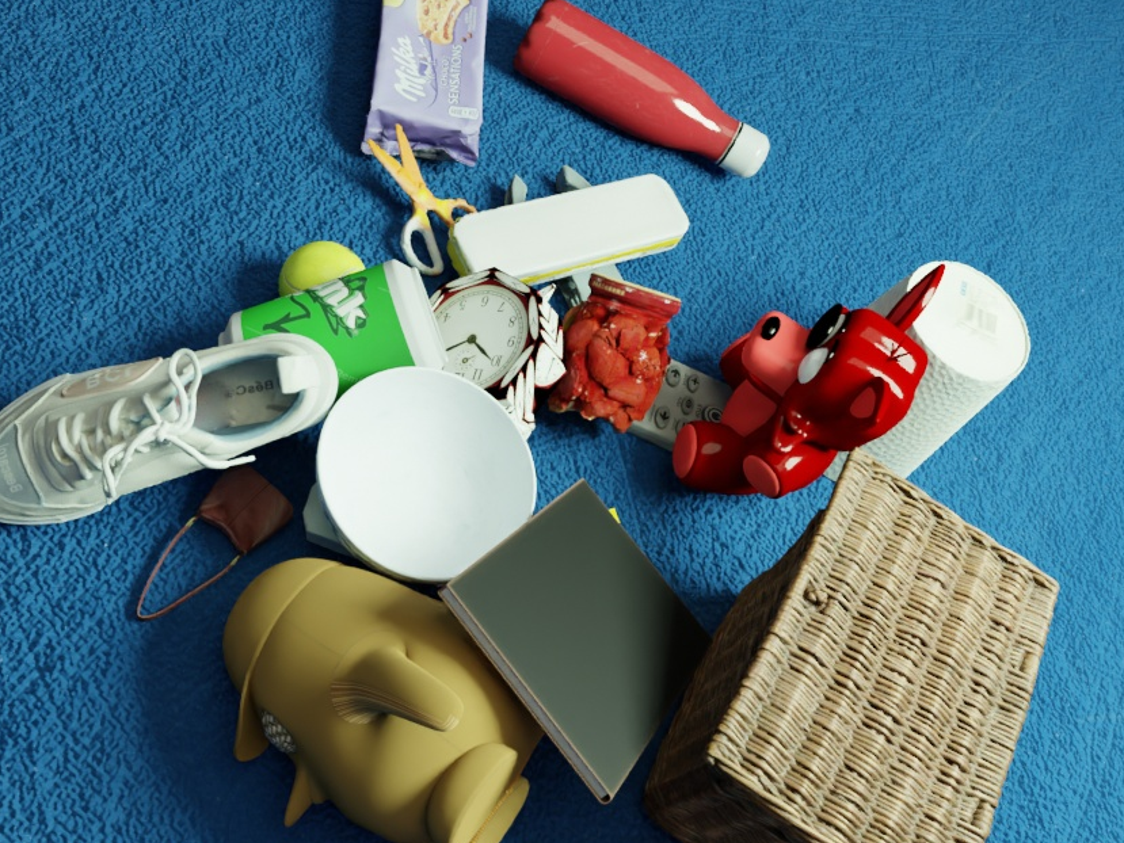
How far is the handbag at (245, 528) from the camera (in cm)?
80.6
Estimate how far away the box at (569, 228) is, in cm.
99.3
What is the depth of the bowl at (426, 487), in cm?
81.0
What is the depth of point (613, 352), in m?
0.875
